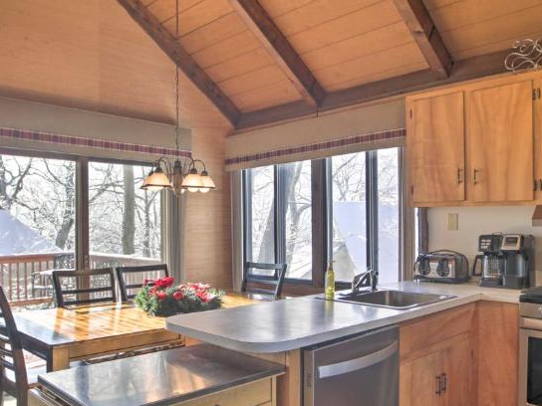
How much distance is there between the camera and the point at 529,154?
3081 millimetres

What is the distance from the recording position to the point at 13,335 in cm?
251

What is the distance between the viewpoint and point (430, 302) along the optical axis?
9.18 feet

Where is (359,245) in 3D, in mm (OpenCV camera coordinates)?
(745, 364, 4357)

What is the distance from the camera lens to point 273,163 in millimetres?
4794

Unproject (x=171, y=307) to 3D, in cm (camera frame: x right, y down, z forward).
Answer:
(-60, 63, 301)

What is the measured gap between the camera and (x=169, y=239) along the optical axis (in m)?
4.87

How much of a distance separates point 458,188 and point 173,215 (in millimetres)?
2662

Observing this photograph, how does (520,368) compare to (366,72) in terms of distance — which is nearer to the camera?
(520,368)

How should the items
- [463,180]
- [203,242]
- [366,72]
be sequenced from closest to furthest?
[463,180] < [366,72] < [203,242]

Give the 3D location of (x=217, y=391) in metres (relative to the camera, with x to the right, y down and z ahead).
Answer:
(-0.17, 0.60, 1.58)

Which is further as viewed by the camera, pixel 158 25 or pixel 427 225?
pixel 158 25

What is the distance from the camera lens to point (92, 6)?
4374 mm

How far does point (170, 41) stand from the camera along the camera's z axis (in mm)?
4809

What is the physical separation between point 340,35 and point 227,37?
1.06 metres

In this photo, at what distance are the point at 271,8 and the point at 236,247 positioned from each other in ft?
7.58

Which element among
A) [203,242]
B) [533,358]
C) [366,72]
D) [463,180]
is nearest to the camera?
[533,358]

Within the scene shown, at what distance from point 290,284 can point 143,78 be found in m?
2.34

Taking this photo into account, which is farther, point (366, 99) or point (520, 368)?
point (366, 99)

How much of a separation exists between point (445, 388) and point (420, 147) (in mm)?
1594

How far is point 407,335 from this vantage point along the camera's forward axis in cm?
237

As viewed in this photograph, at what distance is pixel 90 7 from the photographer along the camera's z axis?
172 inches

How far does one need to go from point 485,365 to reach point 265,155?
271cm
